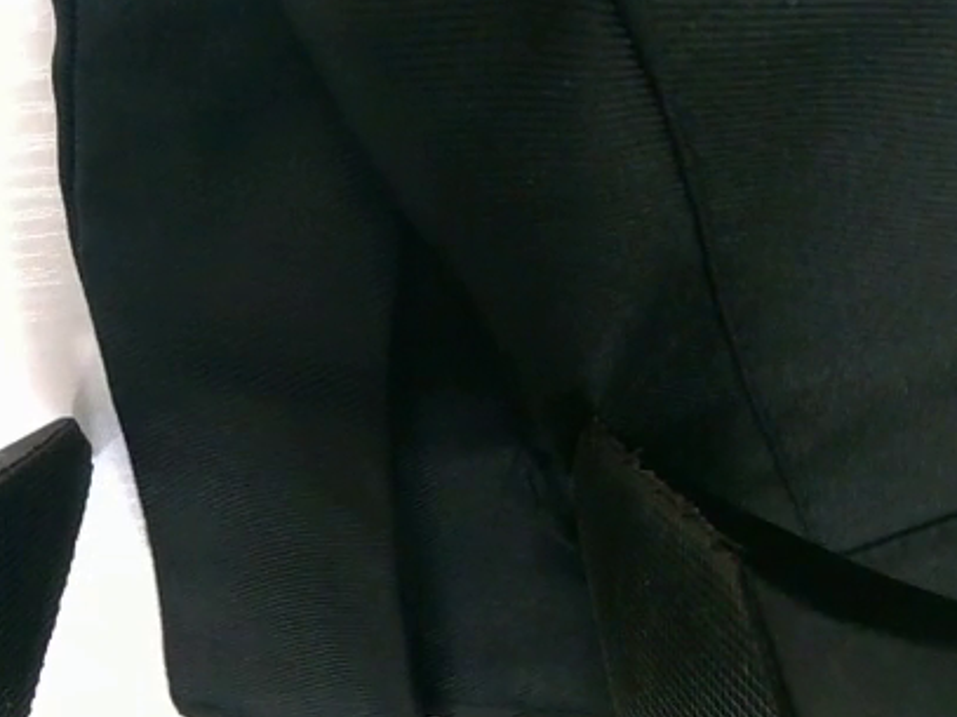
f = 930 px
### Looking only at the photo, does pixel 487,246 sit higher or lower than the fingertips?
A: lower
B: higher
B

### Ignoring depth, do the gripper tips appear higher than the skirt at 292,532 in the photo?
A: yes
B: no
A

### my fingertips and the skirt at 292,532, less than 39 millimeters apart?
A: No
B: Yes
B

